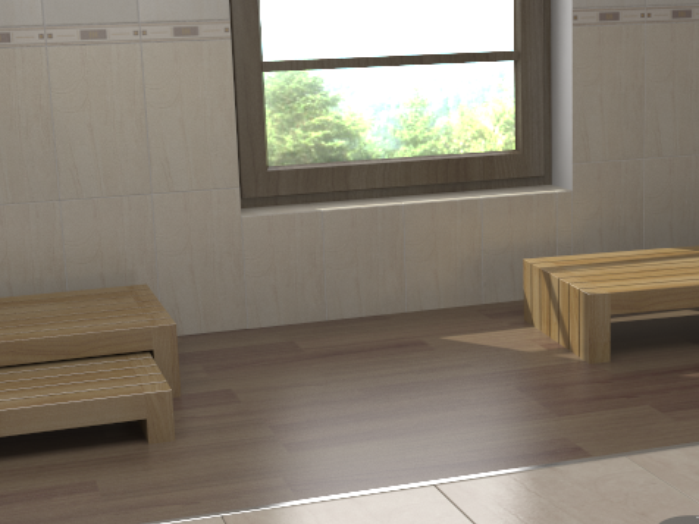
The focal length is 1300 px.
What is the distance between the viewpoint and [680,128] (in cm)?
496

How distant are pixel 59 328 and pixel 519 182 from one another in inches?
78.5

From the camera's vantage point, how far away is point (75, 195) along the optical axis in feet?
14.3

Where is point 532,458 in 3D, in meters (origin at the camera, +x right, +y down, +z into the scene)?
(0.45, 0.48, 3.16)

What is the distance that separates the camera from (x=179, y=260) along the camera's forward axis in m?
4.50

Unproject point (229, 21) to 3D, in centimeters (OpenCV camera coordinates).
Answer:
(-40, -81, 441)

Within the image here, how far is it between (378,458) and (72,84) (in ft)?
5.94

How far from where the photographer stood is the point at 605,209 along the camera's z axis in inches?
194

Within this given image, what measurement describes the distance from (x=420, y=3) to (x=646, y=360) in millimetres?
1617

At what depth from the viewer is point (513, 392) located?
3718mm

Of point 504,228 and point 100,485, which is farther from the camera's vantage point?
point 504,228

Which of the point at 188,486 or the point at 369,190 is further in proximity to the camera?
the point at 369,190

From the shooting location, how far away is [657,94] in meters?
4.91

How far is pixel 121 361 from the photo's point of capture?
12.1ft

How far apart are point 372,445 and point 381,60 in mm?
1880

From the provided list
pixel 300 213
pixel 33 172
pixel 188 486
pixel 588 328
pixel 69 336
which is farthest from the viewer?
pixel 300 213

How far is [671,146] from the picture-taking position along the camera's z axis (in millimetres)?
4962

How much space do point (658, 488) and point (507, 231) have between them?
1997mm

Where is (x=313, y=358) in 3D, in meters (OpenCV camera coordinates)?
(-0.11, 0.31, 4.17)

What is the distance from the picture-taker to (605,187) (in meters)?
4.91

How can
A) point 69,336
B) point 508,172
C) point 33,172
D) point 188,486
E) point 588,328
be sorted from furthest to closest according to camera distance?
point 508,172 > point 33,172 > point 588,328 > point 69,336 > point 188,486

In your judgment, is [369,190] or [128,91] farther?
[369,190]

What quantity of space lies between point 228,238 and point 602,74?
1523mm
